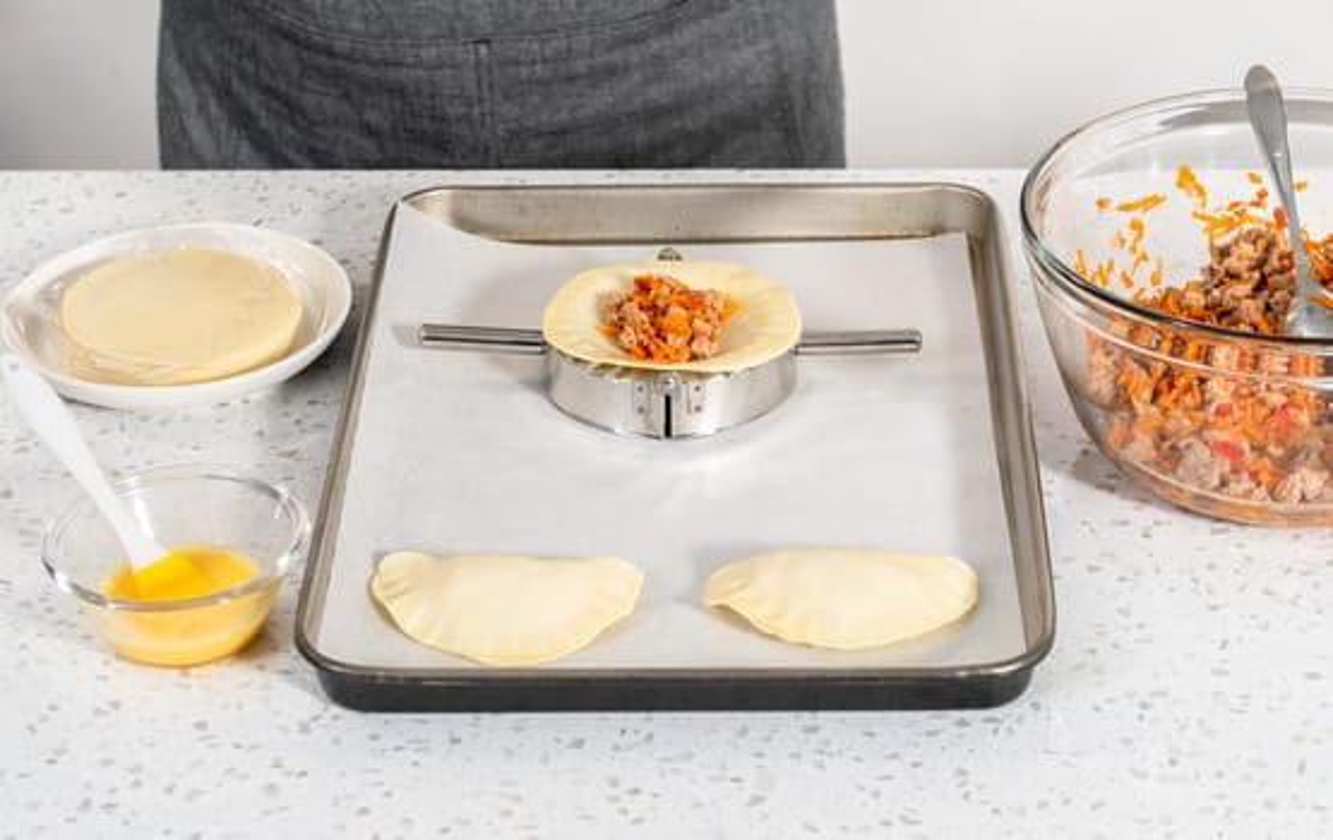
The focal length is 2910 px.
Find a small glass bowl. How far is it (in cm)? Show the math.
Position in the image: (178, 526)
Endpoints: (58, 586), (308, 531)
Span in the image = √((308 − 58)² + (586 − 531)²) = 256 px
Physical span ≈ 11.6 cm
Distance from the camera = focal length × physical span / span in the image = 2910 × 11.6 / 256 = 131.9 cm
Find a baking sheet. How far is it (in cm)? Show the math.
Position in the image: (659, 490)
Endpoints: (335, 476), (1005, 462)
Span in the image = √((1005 − 335)² + (476 − 462)²) = 670 px
Physical span ≈ 32.0 cm
Distance from the camera = focal length × physical span / span in the image = 2910 × 32.0 / 670 = 139.0 cm
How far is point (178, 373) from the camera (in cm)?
143.8
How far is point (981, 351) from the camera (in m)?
1.468
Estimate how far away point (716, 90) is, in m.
1.823
